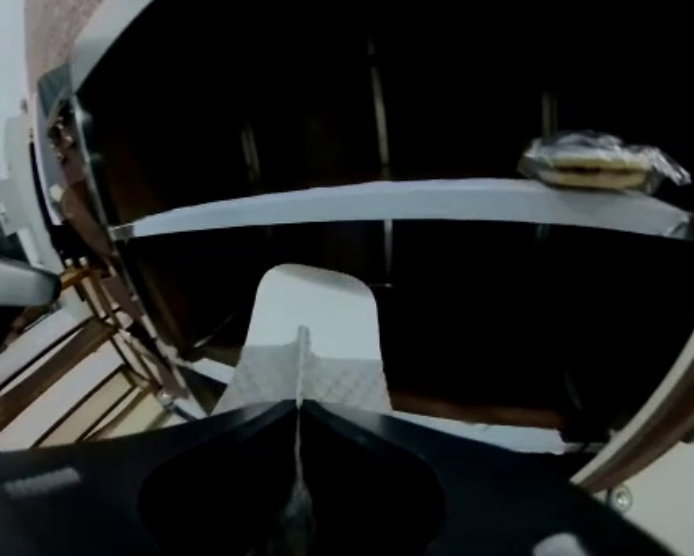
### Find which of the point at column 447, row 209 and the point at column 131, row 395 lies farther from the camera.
point at column 131, row 395

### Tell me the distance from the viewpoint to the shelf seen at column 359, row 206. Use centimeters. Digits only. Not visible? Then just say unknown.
19

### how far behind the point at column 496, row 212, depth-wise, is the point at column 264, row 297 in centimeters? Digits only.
5

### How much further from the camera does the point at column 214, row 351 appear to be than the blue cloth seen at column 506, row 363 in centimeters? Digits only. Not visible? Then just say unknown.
unknown

